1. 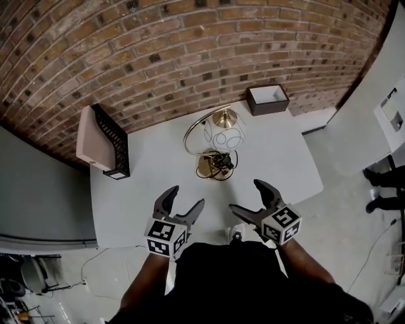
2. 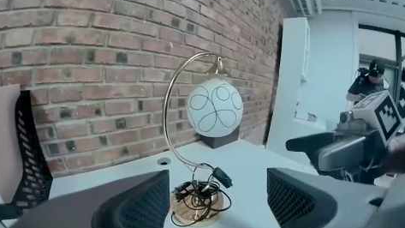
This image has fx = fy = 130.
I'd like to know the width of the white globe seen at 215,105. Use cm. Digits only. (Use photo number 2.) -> 11.8
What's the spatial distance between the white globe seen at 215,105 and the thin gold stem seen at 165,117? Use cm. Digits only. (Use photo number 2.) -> 9.5
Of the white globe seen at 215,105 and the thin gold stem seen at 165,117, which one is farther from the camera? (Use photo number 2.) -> white globe
